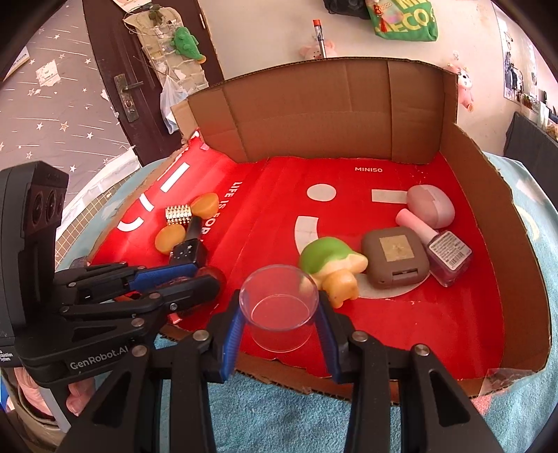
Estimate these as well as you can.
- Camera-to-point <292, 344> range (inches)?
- 4.0 in.
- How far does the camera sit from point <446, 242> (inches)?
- 4.9 in.
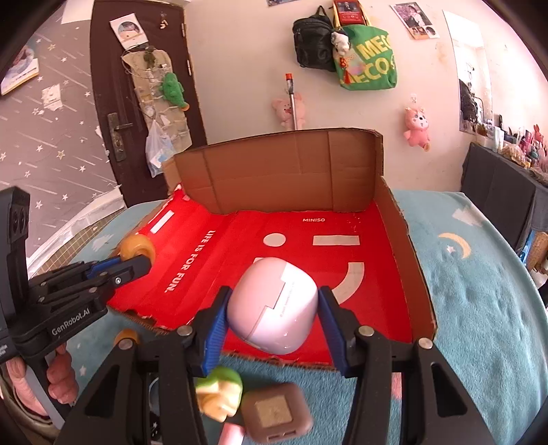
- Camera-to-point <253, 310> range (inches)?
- 3.7 in.
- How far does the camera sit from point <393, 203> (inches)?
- 7.7 in.
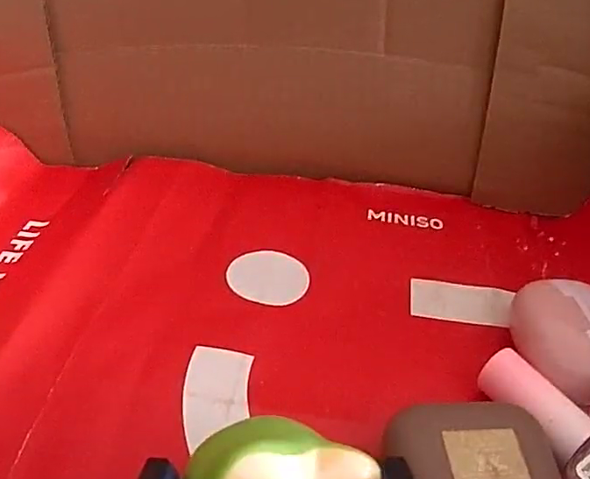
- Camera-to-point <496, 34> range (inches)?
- 8.2 in.
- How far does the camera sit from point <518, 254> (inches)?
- 8.9 in.
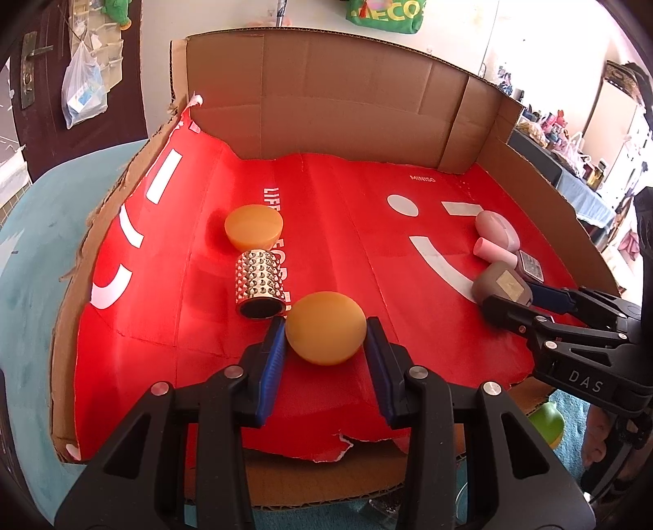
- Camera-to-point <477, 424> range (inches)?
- 2.2 in.
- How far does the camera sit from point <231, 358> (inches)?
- 4.4 in.
